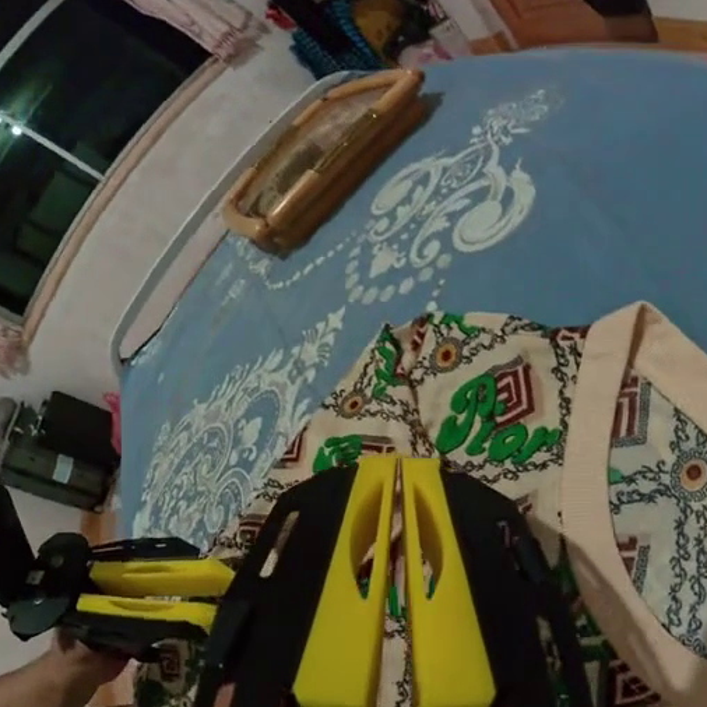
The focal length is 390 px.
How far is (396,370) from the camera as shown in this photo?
1.152ft

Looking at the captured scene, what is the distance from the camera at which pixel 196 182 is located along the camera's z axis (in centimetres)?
300.7

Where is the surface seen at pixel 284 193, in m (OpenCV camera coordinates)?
(-0.126, -0.293, 0.706)

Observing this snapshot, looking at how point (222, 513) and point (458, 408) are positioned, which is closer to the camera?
point (458, 408)

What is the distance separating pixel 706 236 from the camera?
228 millimetres

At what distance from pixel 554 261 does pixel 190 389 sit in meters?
0.634

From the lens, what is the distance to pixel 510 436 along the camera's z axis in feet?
0.818

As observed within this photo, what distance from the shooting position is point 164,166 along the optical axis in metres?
2.876

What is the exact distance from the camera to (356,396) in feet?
1.205

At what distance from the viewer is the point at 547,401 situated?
24.4 cm

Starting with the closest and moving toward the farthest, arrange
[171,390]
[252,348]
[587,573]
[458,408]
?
[587,573] < [458,408] < [252,348] < [171,390]

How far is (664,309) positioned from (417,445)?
212mm

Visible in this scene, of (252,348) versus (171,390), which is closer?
(252,348)

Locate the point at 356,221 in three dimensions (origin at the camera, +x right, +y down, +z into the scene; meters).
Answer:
(0.002, -0.201, 0.598)

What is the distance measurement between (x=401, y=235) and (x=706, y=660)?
1.648ft

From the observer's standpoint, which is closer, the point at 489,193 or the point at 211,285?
the point at 489,193

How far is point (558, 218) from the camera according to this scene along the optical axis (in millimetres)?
337

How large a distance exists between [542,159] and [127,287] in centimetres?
338.6

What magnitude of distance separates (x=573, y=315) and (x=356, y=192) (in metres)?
0.477

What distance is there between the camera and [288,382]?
0.490 m

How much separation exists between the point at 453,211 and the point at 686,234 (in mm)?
257

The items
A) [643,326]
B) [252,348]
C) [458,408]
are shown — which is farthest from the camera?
[252,348]

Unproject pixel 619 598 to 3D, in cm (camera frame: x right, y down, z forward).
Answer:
(14.6, 12.4, 15.2)
